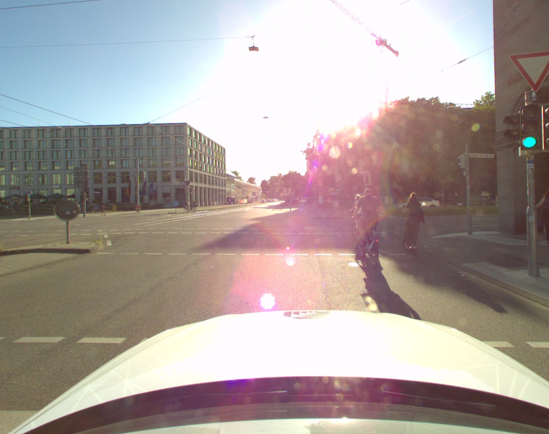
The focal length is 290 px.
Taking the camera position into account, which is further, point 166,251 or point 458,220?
point 458,220

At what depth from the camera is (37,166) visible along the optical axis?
283ft

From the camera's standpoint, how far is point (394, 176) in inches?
1512

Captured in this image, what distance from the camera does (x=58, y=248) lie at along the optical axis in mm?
9216

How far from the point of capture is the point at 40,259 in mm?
8072

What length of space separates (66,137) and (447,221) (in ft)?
321

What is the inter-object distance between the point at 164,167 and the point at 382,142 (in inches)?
2437

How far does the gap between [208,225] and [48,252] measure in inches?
344

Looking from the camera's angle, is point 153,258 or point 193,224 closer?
point 153,258

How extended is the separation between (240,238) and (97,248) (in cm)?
457

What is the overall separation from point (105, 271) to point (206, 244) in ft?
12.8

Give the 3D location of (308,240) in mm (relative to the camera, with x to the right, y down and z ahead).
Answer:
(1329, 845, 10977)

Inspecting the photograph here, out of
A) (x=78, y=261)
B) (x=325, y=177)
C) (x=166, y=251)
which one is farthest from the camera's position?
(x=325, y=177)

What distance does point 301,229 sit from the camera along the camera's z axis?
14.6 metres

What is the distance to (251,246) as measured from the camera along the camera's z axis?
9.66 m

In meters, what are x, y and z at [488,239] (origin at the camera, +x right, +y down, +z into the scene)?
(6.97, 0.73, 8.84)

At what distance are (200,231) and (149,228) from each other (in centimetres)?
399

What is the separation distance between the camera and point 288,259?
7.77m

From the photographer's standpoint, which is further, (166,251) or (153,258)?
(166,251)

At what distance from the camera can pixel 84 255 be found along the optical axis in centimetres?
856

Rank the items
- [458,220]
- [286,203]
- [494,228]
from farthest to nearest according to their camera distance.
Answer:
[286,203] → [458,220] → [494,228]

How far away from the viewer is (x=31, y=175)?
86.2 m

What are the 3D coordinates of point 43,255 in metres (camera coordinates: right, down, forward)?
(-6.17, 1.00, 8.62)
